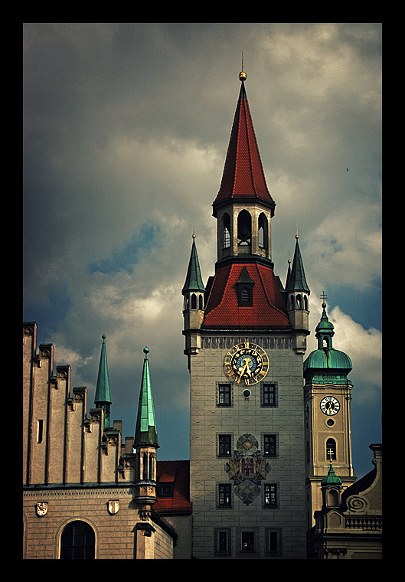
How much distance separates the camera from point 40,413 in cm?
5784

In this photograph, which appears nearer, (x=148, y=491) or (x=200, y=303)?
(x=148, y=491)

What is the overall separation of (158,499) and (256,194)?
20.6 metres

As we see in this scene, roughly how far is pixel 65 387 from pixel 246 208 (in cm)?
2064

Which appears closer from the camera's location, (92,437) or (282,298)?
(92,437)

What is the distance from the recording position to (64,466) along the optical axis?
188ft

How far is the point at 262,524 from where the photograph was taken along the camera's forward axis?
214 ft

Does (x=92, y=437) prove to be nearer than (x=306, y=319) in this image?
Yes

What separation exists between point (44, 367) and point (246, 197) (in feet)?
69.2

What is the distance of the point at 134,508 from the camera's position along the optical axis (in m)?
56.4

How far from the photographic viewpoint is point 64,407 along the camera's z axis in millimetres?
57969

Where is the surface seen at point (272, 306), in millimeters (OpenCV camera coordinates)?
(4303, 969, 70000)

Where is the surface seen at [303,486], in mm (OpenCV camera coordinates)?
(5913, 11446, 66312)

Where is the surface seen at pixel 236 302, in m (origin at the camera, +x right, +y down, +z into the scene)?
(2.08, 0.73, 70.06)

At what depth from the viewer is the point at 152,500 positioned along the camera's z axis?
56.5 m

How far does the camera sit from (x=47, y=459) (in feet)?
188

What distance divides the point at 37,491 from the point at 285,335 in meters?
19.2

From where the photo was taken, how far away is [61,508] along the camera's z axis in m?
56.4

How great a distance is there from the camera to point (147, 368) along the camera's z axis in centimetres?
5941

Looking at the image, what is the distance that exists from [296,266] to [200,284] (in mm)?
6192

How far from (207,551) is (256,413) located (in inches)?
336
